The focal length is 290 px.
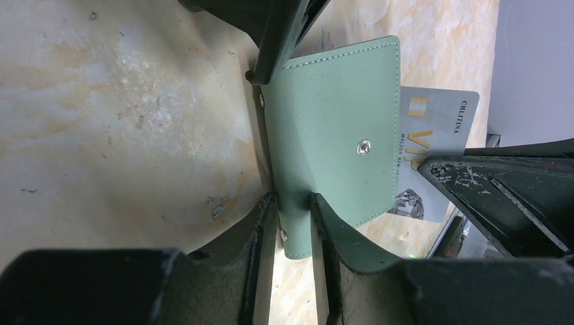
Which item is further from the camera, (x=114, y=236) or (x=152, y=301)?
(x=114, y=236)

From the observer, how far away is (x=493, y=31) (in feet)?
1.27

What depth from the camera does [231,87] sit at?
0.406 feet

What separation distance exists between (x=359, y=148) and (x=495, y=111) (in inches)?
19.85

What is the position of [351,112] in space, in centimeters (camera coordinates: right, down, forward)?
(3.0, -2.5, 14.7)

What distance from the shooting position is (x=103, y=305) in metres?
0.03

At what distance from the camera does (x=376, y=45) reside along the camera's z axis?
5.61 inches

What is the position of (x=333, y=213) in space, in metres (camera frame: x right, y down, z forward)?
(0.016, 0.020, 0.113)

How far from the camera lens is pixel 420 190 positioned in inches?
7.08

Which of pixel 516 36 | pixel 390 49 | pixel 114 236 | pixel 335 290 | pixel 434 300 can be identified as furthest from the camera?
pixel 516 36

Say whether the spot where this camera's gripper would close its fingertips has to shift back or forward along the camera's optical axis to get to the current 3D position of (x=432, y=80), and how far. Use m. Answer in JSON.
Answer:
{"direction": "forward", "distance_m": 0.125}

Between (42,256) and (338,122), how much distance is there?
12.7 centimetres

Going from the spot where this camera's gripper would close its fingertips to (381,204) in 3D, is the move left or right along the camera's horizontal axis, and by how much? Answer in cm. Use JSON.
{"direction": "right", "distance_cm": 5.5}

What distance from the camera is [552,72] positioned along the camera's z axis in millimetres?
440

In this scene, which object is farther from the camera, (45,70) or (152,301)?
(45,70)

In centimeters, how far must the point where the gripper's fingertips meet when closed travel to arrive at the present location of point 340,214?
3.5

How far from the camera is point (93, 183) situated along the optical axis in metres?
0.10

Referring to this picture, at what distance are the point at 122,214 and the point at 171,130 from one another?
0.115 ft

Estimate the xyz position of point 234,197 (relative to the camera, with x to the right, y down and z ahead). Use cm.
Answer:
(-2.7, 1.6, 13.7)

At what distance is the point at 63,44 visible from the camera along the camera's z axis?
0.270ft

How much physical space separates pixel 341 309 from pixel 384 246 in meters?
0.23

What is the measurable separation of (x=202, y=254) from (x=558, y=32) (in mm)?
564

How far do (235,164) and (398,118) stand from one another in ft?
0.31

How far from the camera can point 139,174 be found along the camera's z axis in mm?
104

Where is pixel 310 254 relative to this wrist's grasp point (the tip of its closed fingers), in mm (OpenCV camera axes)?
(11, 34, 19)

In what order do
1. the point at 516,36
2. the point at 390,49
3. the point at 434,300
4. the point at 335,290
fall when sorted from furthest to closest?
the point at 516,36
the point at 390,49
the point at 335,290
the point at 434,300

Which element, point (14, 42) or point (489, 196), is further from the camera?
point (489, 196)
